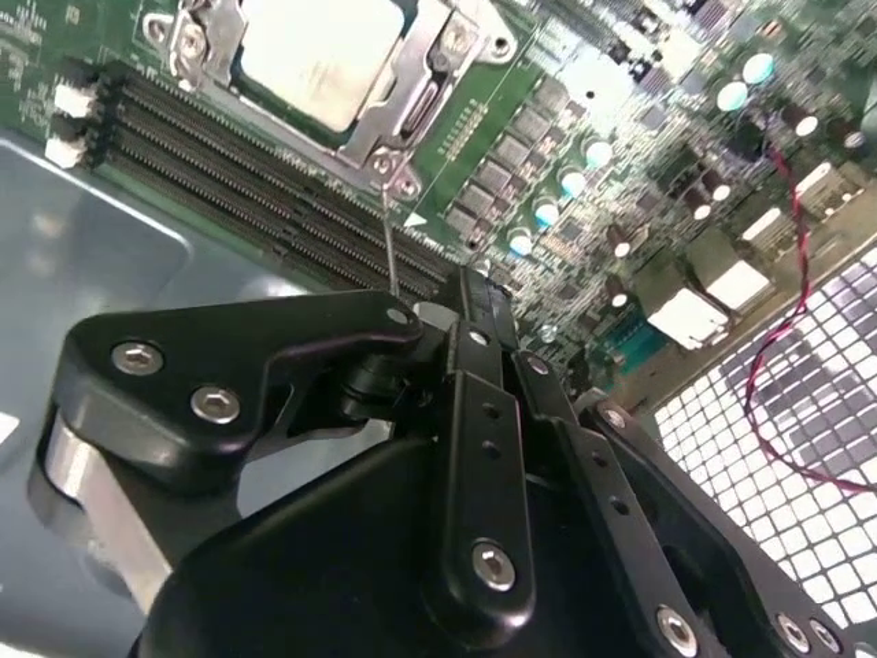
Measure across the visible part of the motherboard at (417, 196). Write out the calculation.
Actual span ≈ 25.2 cm
Endpoints: (139, 196), (857, 196)
Apparent span = 857 - 139 = 718 px
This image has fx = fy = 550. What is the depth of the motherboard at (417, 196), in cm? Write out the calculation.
Distance from the camera = focal length × actual span / apparent span = 550 × 25.2 / 718 = 19.3 cm
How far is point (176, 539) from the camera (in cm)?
6.5
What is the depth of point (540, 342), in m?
0.237
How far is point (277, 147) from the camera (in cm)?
19.3
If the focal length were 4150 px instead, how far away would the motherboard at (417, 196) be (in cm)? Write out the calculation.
Distance from the camera = focal length × actual span / apparent span = 4150 × 25.2 / 718 = 145.7 cm
